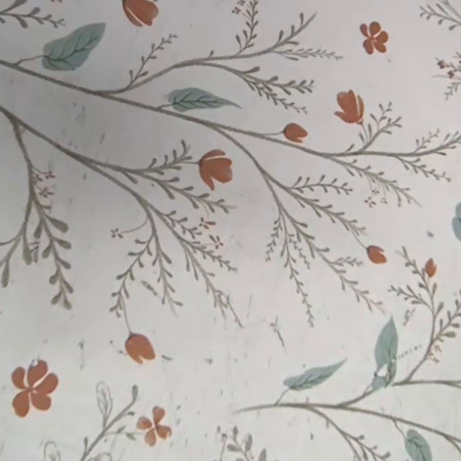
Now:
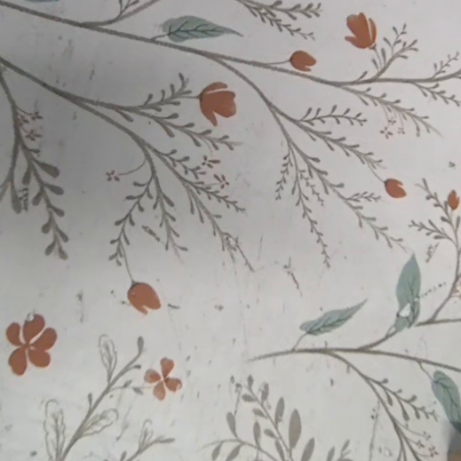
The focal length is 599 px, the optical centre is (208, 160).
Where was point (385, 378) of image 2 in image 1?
[362, 435]
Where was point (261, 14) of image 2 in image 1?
[259, 88]
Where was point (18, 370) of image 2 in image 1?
[20, 412]
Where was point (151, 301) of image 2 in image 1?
[146, 352]
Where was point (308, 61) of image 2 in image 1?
[300, 133]
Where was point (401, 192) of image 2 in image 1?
[382, 258]
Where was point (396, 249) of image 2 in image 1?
[376, 311]
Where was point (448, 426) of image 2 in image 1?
out of view
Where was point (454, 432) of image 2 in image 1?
out of view
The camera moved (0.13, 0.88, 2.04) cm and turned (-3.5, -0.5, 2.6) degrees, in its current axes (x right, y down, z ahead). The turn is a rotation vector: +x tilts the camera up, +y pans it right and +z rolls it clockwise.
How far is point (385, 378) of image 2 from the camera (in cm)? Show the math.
In image 1: (362, 435)
Lens distortion: small, but non-square pixels can throw off triangulation
Estimated depth: about 22.4 cm
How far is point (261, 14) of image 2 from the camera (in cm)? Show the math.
In image 1: (259, 88)
Lens distortion: small, but non-square pixels can throw off triangulation
Estimated depth: about 24.6 cm
